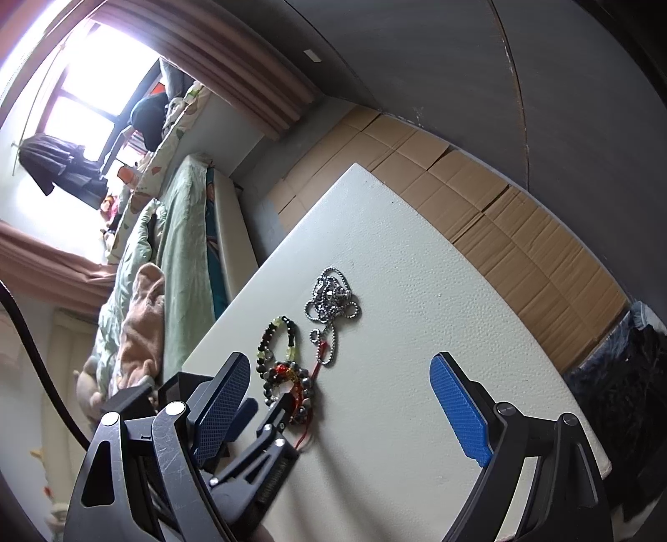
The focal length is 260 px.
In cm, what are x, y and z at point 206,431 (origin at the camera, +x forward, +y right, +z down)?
(6.8, -4.4, 4.9)

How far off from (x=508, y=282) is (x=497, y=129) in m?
0.362

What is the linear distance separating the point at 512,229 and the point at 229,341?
65.3 centimetres

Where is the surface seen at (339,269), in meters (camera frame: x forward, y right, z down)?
(0.235, 0.002, -0.016)

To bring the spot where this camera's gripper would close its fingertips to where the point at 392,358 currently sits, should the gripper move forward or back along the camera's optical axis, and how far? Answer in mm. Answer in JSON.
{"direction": "forward", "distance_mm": 51}

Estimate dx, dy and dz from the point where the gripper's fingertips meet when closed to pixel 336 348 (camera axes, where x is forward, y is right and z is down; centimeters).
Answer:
(8.5, -0.2, 1.6)

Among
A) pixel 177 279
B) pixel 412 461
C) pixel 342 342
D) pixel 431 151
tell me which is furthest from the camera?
pixel 431 151

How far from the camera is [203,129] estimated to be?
3.964ft

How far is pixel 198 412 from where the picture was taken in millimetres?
71

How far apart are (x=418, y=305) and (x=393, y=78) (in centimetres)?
79.8

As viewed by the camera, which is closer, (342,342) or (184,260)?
(342,342)

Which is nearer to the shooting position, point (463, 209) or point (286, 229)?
point (463, 209)

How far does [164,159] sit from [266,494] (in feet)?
5.830

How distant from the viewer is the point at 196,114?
1110mm

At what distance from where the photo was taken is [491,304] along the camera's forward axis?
0.473ft

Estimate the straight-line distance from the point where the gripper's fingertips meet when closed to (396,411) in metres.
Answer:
0.076

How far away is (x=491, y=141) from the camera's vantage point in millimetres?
490

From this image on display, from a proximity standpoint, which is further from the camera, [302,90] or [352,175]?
[302,90]

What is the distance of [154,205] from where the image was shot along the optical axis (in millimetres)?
918

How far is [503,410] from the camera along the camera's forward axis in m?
0.067

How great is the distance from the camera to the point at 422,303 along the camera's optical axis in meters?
0.177

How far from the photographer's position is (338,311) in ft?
0.711

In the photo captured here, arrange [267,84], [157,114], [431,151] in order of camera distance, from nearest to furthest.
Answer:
[431,151] < [267,84] < [157,114]

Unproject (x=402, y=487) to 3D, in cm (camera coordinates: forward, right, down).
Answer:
(13.9, 4.7, 14.4)

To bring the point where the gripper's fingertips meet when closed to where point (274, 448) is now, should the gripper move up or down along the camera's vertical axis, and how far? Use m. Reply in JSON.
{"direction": "down", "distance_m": 0.069}

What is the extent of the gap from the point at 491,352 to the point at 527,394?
3.7 cm

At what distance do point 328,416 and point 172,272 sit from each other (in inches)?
24.14
